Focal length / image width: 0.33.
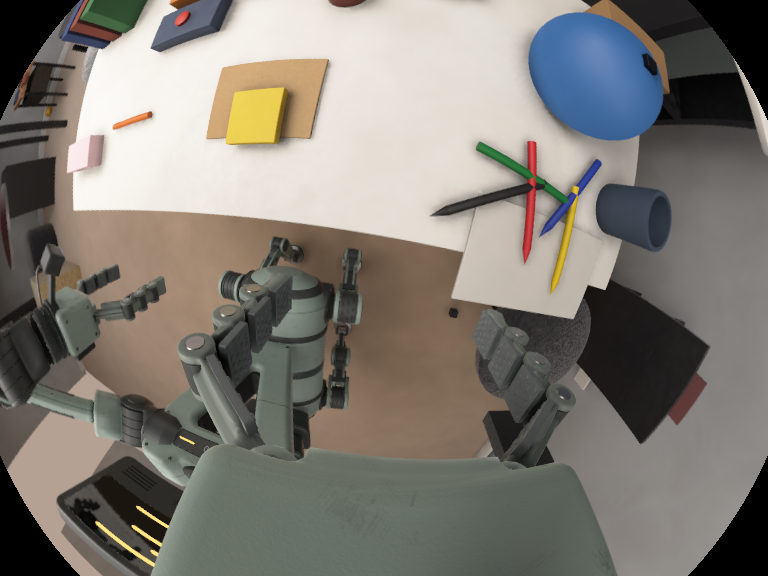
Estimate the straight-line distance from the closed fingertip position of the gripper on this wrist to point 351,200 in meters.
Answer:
0.26

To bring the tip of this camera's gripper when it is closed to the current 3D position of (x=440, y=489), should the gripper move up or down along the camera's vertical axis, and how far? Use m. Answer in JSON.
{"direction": "down", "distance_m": 0.023}

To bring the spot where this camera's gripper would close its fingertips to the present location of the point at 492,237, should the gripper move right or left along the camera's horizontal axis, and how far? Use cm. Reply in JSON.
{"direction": "right", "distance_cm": 17.2}

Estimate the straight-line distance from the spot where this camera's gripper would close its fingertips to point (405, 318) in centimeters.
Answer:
114.6

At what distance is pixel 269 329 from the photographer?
0.381 feet

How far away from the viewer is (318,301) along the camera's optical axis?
63.5 cm

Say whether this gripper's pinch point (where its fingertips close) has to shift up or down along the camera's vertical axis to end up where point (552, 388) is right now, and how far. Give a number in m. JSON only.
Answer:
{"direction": "down", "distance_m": 0.029}

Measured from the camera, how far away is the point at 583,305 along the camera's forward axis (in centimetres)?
66.7

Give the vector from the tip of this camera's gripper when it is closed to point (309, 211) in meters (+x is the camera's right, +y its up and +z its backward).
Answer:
(-0.117, 0.131, -0.217)

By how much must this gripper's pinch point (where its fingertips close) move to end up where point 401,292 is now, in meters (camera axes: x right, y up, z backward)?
(0.083, -0.009, -1.076)

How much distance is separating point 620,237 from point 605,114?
23.0cm

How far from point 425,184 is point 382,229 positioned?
9.5cm

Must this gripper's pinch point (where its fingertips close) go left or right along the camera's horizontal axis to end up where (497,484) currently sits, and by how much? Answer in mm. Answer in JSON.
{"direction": "right", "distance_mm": 19}

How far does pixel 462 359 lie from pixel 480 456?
1.20m

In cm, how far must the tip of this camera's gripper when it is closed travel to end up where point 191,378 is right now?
11.0

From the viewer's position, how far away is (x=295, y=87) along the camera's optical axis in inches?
11.12

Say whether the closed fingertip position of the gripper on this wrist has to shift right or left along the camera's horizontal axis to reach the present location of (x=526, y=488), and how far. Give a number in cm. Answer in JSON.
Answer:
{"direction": "right", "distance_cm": 2.6}

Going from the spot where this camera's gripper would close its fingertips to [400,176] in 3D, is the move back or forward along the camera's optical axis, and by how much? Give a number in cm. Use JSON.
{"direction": "forward", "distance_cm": 19.8}

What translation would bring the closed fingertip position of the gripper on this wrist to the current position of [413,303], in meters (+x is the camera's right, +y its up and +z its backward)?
(0.144, -0.065, -1.099)

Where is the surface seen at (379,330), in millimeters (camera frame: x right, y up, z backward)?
(-24, -222, -1308)
